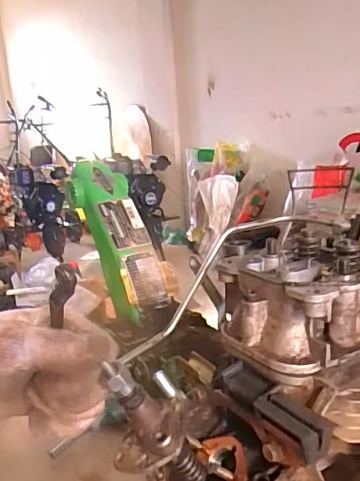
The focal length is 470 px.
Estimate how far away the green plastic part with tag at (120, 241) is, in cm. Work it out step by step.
Endpoints: (74, 163), (139, 321)
Physical size ≈ 27.1 cm
Size in the image = sqrt((139 - 74)^2 + (321 - 163)^2) = 171 px
Depth = focal length * physical size / size in the image = 470 * 27.1 / 171 = 74.5 cm
